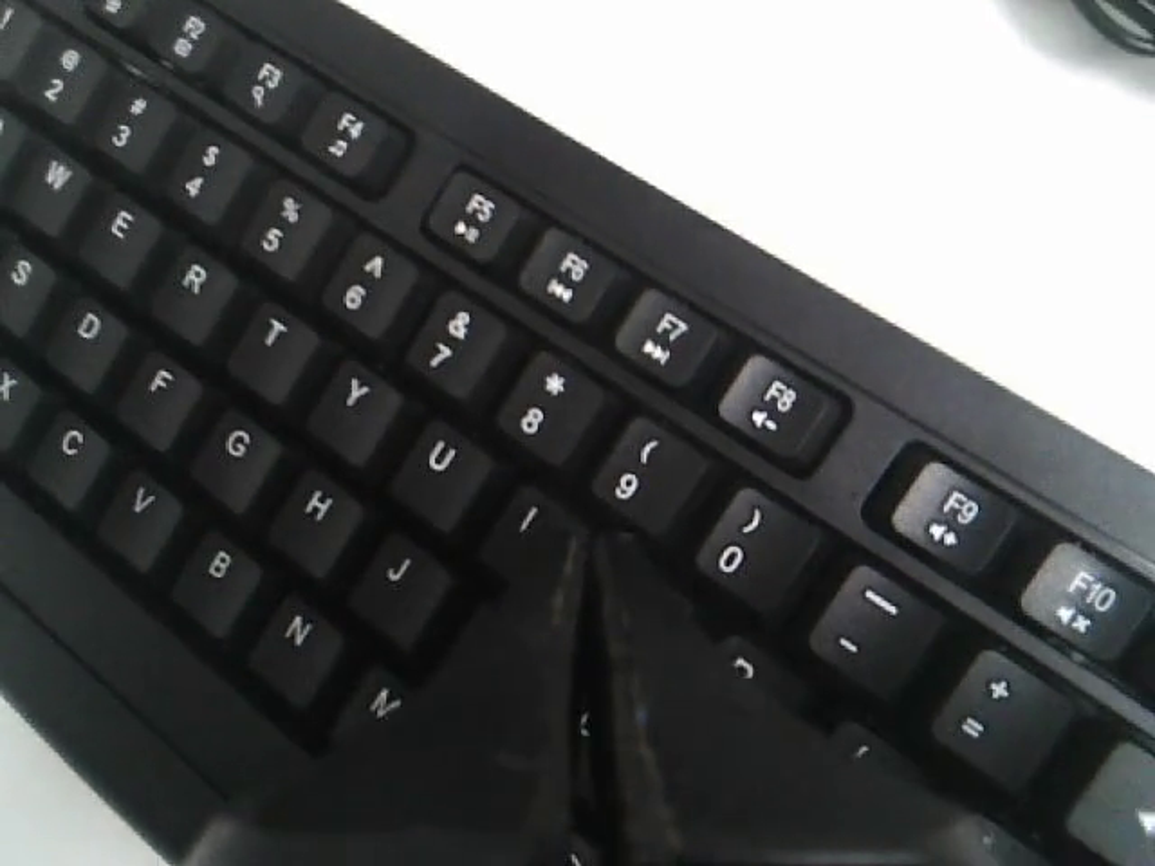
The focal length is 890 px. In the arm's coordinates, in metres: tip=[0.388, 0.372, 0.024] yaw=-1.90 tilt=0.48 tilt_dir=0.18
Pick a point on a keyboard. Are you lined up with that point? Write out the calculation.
Keyboard: at (347, 334)
Going straight down, the gripper lands at: (611, 624)
Offset right in the picture ≈ -0.047 m
Offset up in the picture ≈ 0.046 m
Picture right, in the arm's axes = (cos(yaw), sin(yaw)) = (cos(-1.90), sin(-1.90)) = (-0.323, -0.946)
Picture up, in the arm's axes = (-sin(yaw), cos(yaw)) = (0.946, -0.323)
Move = offset right * picture right + offset up * picture up = -0.047 * (-0.323, -0.946) + 0.046 * (0.946, -0.323) = (0.059, 0.030) m
New position = tip + move = (0.388, 0.372) + (0.059, 0.030) = (0.447, 0.402) m
Distance to move = sqrt(0.059^2 + 0.030^2) = 0.066 m
Lined up (within 0.02 m)? 0.066 >= 0.02, so no
